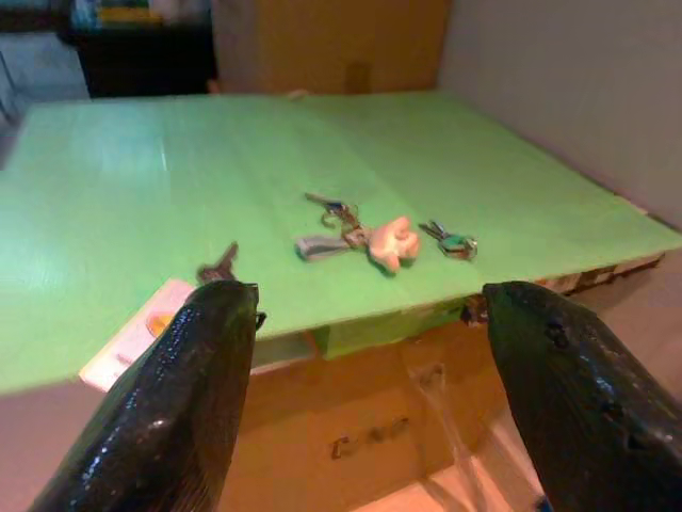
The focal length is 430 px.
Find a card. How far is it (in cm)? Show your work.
Position in the image: (144, 332)
Edge pixels: (89, 384), (187, 282)
Apparent span = √((187 - 89)² + (384 - 282)²) = 141 px
Actual span ≈ 8.9 cm
Depth = focal length · actual span / apparent span = 430 · 8.9 / 141 = 27.1 cm
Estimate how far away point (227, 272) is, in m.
0.312
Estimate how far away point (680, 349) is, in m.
0.469
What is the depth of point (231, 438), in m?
0.080
